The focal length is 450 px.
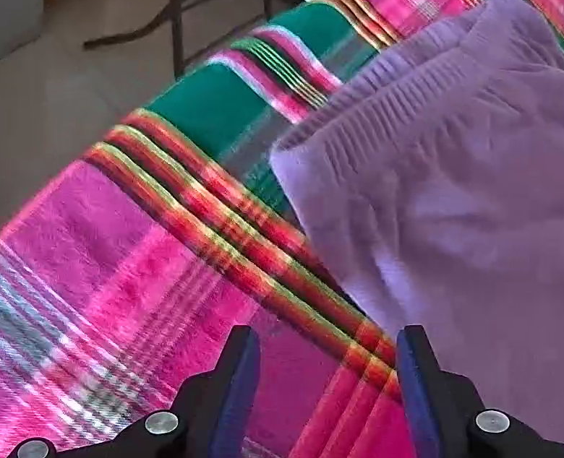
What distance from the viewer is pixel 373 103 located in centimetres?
17.1

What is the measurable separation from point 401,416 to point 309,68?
15.0 centimetres

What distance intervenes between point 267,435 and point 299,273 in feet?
0.18

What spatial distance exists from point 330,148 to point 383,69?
0.06 meters

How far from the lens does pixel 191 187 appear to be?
149 mm

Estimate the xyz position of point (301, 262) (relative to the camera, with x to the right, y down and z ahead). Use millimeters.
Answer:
(7, 12, 155)

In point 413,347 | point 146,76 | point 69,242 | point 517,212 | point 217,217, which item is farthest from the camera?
point 146,76

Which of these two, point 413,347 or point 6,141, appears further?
point 6,141

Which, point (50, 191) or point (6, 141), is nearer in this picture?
point (50, 191)

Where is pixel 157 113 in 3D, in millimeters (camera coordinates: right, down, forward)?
(-46, -41, 154)

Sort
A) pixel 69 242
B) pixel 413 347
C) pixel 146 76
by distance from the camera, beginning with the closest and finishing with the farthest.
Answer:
pixel 413 347 → pixel 69 242 → pixel 146 76

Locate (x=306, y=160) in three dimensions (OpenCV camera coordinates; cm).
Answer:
(0.8, -2.3, 14.9)

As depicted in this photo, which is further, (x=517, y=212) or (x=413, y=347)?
(x=517, y=212)

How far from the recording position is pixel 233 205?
153 millimetres

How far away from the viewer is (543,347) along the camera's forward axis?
17.7 cm

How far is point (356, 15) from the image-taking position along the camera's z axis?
0.22 meters

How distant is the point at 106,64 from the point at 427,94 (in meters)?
0.94

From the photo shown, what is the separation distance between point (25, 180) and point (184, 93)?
2.565 feet

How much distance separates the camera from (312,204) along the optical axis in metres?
0.15

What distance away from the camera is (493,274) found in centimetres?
17.5

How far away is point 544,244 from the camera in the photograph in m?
0.19

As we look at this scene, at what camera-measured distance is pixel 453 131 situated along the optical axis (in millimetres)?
184

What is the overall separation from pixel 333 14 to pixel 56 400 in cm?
20.7
